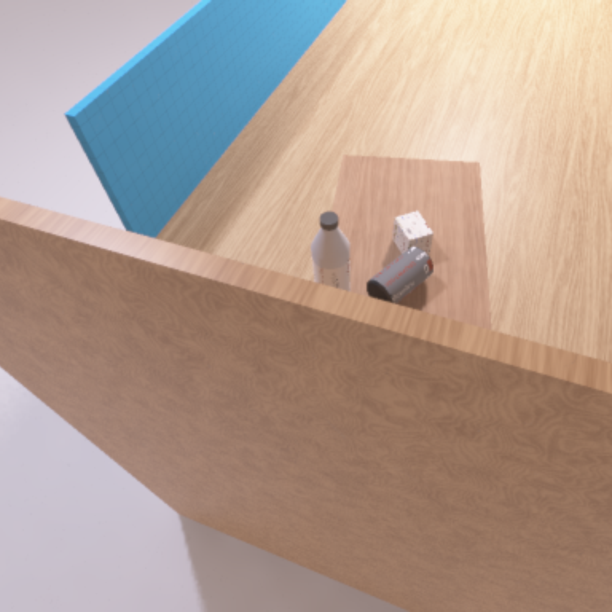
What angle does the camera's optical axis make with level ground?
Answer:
approximately 53°
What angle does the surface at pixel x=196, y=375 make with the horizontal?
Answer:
approximately 90°
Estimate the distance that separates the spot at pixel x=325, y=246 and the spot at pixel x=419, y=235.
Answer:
approximately 24.2 centimeters
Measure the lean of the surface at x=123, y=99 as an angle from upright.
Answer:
approximately 0°
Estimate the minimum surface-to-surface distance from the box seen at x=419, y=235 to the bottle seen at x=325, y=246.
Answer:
approximately 14.1 centimeters
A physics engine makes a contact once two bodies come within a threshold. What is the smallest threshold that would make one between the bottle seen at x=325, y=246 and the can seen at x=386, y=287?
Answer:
approximately 2.9 centimeters
